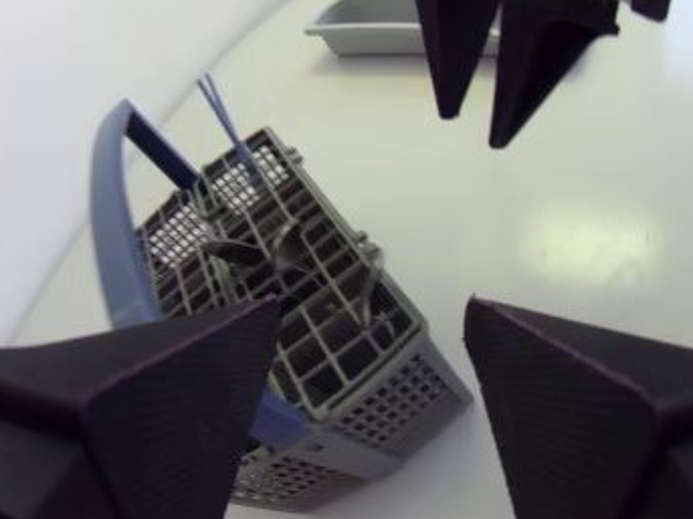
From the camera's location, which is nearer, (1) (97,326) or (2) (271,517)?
(2) (271,517)

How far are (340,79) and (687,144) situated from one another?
1.355 ft

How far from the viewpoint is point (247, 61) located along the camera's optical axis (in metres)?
0.718

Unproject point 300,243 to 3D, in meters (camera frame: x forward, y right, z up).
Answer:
(0.245, -0.025, 0.008)

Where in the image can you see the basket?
[285,305]

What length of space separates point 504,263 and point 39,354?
307 millimetres

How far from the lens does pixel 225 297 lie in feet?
0.828

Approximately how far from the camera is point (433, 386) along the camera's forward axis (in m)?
0.229

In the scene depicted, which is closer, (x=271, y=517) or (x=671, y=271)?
(x=671, y=271)

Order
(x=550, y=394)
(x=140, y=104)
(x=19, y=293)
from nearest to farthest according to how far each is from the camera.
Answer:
(x=550, y=394) < (x=19, y=293) < (x=140, y=104)

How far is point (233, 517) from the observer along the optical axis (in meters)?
0.297

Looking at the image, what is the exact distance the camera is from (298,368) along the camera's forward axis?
0.201m

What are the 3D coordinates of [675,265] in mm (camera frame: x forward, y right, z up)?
(250, 219, -11)

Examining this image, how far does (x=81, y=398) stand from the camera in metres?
0.042

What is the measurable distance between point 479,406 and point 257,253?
0.540ft

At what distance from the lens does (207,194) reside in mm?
310

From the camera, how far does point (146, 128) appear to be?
0.277 metres

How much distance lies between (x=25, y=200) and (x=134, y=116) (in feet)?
1.602

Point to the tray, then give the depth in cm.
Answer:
(376, 9), 55.0 cm
